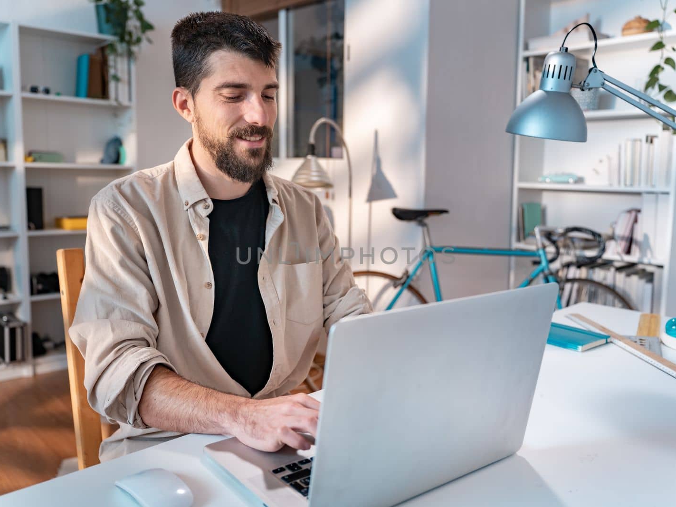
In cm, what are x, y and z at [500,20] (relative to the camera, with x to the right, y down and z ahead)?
(94, -134, 345)

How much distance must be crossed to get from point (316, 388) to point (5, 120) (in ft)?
8.12

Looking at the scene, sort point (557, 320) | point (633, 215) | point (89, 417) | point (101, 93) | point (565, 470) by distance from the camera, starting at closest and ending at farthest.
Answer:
1. point (565, 470)
2. point (89, 417)
3. point (557, 320)
4. point (633, 215)
5. point (101, 93)

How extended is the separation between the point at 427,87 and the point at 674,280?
162 centimetres

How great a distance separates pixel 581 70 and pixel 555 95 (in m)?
2.44

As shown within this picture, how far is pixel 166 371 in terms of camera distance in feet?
3.68

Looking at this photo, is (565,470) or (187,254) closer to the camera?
(565,470)

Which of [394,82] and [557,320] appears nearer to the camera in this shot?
[557,320]

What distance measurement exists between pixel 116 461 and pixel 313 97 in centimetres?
334

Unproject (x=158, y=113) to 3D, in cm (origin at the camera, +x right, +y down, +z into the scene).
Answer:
(-125, -98, 421)

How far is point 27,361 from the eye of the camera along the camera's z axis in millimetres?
3620

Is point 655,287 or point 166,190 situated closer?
point 166,190

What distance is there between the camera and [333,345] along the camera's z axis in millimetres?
598

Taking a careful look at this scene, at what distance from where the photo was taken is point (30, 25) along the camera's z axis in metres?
3.44

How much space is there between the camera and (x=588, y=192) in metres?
3.60

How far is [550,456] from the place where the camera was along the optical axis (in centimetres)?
92

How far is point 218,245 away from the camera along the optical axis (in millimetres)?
1401

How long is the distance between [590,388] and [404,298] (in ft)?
7.21

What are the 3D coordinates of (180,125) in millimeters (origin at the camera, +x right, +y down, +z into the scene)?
(-1134, -922, 4328)

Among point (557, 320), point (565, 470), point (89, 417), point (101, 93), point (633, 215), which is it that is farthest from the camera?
point (101, 93)

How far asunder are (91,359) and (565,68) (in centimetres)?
104

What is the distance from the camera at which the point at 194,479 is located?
0.84 meters

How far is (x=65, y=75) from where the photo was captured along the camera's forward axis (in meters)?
3.88
